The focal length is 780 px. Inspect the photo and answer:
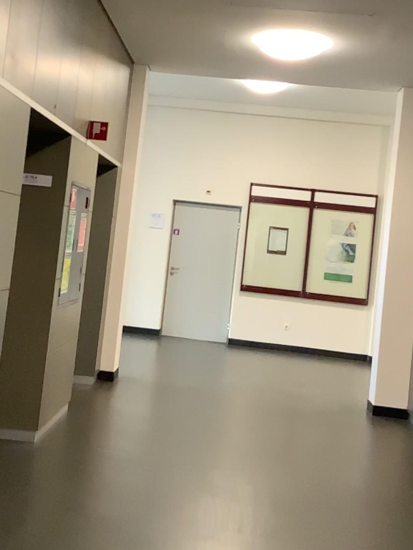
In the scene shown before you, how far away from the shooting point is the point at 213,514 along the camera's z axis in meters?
4.29

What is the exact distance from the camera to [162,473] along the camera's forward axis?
485 centimetres

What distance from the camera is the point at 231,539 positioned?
3.97 metres

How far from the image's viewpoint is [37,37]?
161 inches
